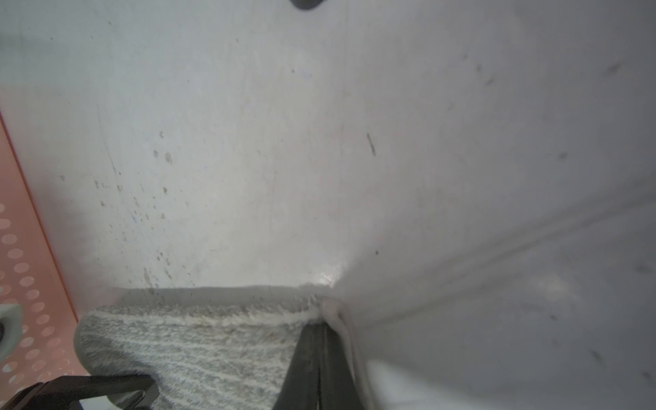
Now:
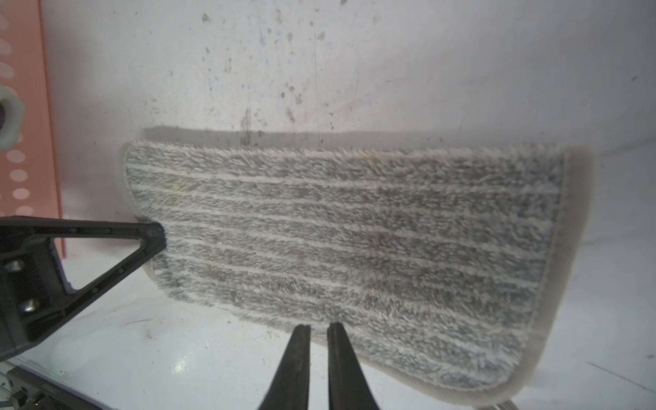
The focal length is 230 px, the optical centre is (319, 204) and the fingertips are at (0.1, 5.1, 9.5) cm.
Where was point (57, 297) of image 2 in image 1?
out of view
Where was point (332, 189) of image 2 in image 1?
[189, 349]
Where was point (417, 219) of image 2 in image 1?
[253, 370]
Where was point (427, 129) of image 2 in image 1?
[247, 285]
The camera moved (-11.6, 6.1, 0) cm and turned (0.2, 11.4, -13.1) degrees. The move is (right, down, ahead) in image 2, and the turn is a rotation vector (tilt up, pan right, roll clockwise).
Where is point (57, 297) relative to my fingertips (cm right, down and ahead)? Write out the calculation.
Same point in image 1: out of view, so can't triangulate
Depth by eye ≈ 12.5 cm
Right of the camera ≈ -14.3 cm
Down from the camera ≈ 4.7 cm
From the fingertips = (right, down, depth) - fingertips = (-14.3, 4.7, 12.5) - (0.1, 5.1, 9.5) = (-14.4, -0.4, 3.0) cm
Between the fingers? no
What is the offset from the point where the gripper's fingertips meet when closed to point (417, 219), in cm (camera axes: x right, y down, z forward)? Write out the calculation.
Same point in image 1: (253, 370)
Lens distortion: small
With the camera's turn undone = (253, 370) rotated by (-0.2, -11.4, 13.1) degrees = (158, 361)
Disparity in x = 158 - 417 = -259 px
Pixels from centre = 158 - 319 = -161 px
Depth = (focal length × move right - pixels from centre × move ahead) / disparity = (230 × (-11.6) - (-161) × 0) / (-259) = (-2668 - 0) / (-259) = -2668 / (-259) = 10.3 cm
Right of the camera = (x - centre x) × depth / focal length = (417 - 319) × 10.3 / 230 = 4.4 cm
Down from the camera = (y - centre y) × depth / focal length = (219 - 204) × 10.3 / 230 = 0.7 cm
From the fingertips = (right, down, depth) - fingertips = (4.4, 0.7, 10.3) - (0.1, 5.1, 9.5) = (4.3, -4.4, 0.8) cm
Between the fingers? no
